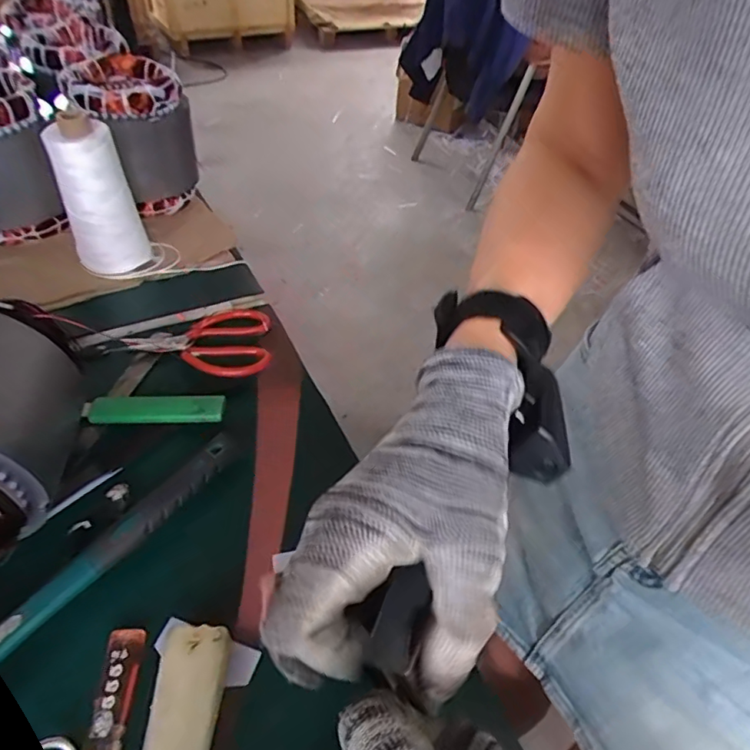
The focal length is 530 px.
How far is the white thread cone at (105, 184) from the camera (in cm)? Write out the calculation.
Edges: (64, 111), (123, 275)
True size ≈ 18.4 cm
Size in pixels = sqrt((123 - 64)^2 + (275 - 111)^2) = 174 px
Distance = focal length * true size / size in pixels = 530 * 18.4 / 174 = 56.0 cm
